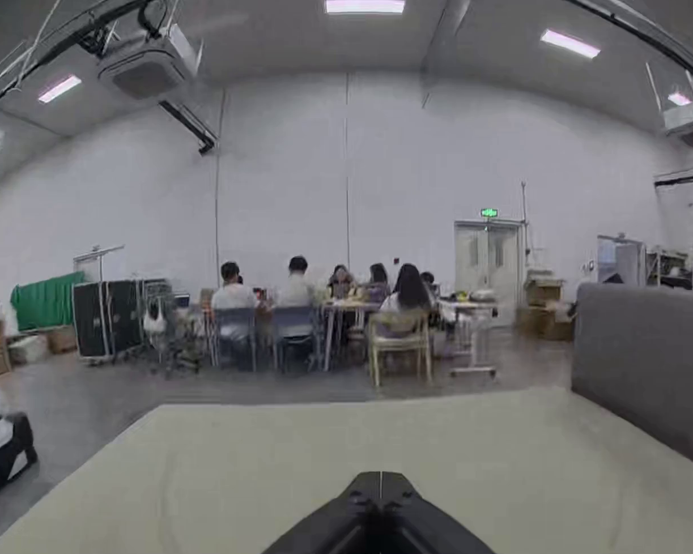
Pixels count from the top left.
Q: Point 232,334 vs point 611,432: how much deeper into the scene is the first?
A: 8.8 ft
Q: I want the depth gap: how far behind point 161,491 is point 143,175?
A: 18.3 ft
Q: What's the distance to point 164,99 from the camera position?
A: 10.6 ft
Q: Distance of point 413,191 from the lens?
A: 20.1 ft
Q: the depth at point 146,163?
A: 20.4 ft
